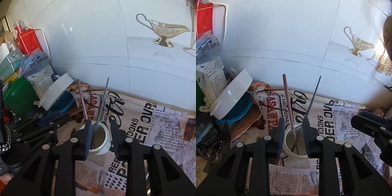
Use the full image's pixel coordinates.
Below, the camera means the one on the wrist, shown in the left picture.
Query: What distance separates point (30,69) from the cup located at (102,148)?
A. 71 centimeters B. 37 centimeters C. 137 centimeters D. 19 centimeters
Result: B
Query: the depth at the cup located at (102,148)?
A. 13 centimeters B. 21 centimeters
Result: B
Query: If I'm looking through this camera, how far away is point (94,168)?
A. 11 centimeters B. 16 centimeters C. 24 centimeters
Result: C
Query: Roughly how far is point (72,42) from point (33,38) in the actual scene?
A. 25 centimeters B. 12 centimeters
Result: A
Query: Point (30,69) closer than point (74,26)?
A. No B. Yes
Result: A
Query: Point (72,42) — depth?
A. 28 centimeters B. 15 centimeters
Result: A
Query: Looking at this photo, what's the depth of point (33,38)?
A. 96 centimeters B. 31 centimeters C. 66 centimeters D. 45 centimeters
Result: B
